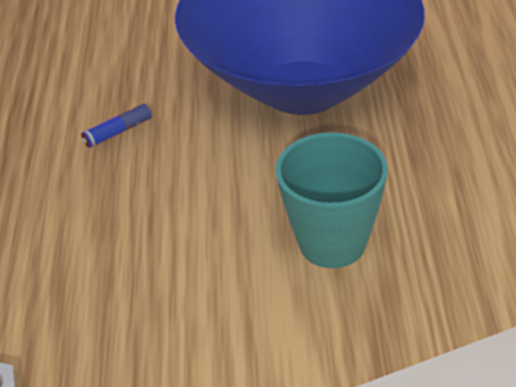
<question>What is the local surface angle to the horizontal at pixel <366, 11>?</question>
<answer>approximately 50 degrees</answer>
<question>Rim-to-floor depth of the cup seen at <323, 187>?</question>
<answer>approximately 5 cm</answer>
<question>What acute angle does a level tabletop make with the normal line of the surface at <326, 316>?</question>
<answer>approximately 90 degrees</answer>
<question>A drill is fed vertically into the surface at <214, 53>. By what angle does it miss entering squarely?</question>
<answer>approximately 50 degrees</answer>
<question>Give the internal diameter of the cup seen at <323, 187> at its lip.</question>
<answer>approximately 5 cm</answer>
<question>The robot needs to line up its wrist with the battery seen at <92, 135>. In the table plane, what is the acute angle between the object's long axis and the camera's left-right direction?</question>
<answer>approximately 38 degrees</answer>
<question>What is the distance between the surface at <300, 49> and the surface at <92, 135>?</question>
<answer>approximately 15 cm</answer>
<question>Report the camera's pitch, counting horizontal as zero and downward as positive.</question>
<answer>approximately 42 degrees</answer>
